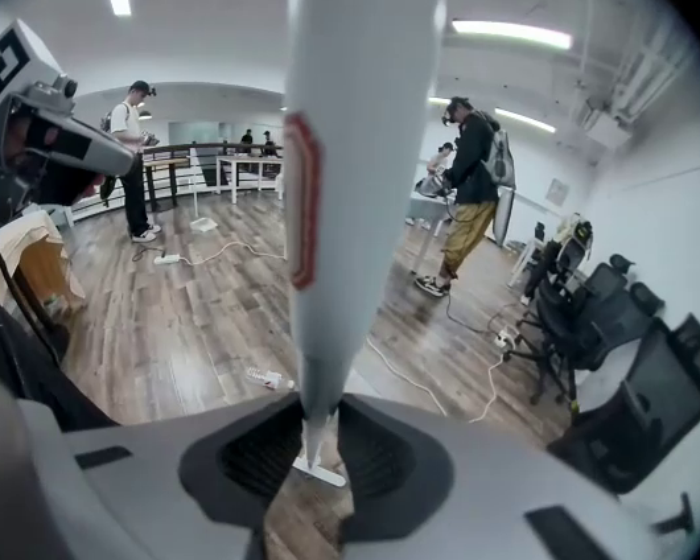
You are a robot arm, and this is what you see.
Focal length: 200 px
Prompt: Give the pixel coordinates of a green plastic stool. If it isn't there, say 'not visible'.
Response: not visible

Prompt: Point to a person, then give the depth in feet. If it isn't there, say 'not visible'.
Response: (x=473, y=176), 4.3 ft

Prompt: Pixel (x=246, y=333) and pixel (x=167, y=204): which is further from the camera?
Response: Pixel (x=167, y=204).

